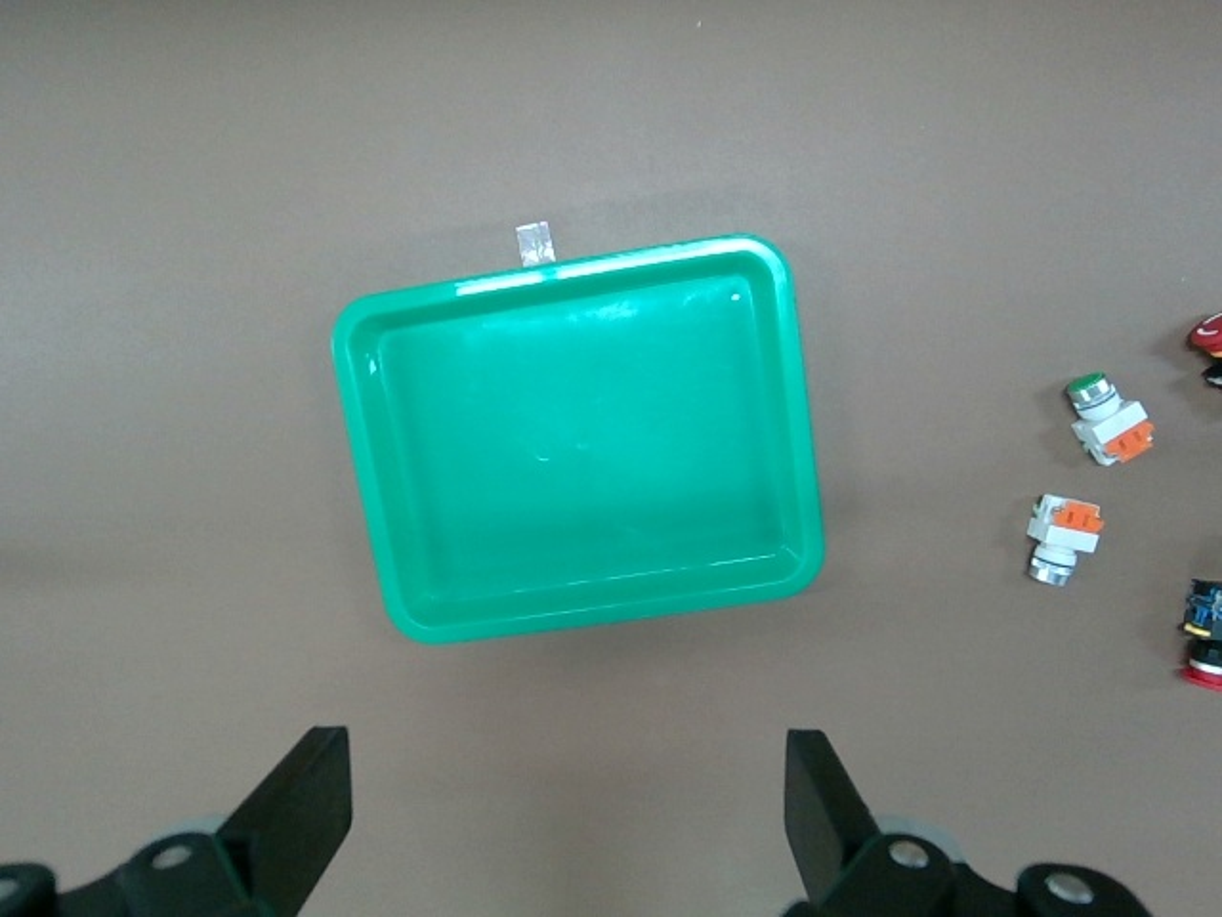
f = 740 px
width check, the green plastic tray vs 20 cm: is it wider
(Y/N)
Y.
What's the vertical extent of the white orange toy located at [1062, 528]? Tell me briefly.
It stands 1.7 cm high.
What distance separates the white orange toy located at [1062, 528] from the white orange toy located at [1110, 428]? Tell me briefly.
approx 8.1 cm
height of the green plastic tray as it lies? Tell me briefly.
It stands 3.4 cm high.
